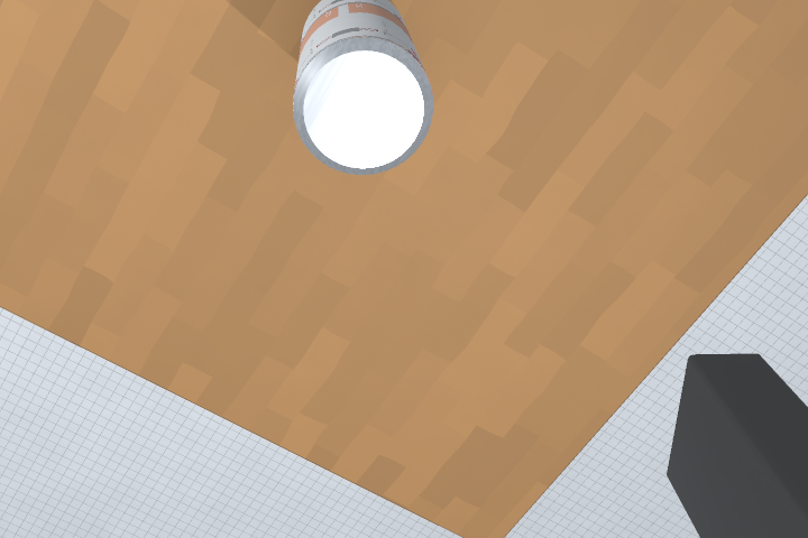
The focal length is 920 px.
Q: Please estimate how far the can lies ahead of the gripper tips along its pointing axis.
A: Looks like 25.2 centimeters.
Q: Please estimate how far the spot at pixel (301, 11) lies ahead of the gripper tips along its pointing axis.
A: Looks like 38.6 centimeters.
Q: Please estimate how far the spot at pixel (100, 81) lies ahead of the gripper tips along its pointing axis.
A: Looks like 38.6 centimeters.
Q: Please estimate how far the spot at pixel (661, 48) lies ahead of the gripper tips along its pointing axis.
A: Looks like 38.4 centimeters.
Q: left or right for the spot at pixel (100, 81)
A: left
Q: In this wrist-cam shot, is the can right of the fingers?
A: yes
